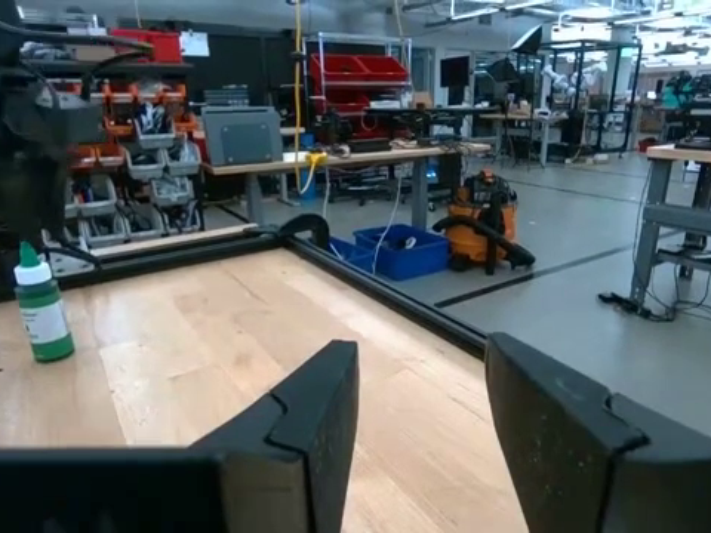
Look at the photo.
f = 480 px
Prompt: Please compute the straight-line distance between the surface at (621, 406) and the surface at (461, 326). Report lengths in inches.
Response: ~16.6 in

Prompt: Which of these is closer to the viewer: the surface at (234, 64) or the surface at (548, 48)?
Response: The surface at (234, 64)

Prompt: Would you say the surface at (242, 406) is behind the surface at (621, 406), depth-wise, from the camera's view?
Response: Yes

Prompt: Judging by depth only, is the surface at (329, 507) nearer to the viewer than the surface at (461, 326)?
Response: Yes

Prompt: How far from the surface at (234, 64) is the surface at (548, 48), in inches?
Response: ~126.2 in

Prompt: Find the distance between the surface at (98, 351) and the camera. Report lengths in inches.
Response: ~19.6 in

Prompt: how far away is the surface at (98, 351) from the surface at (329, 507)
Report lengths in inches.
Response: ~19.7 in

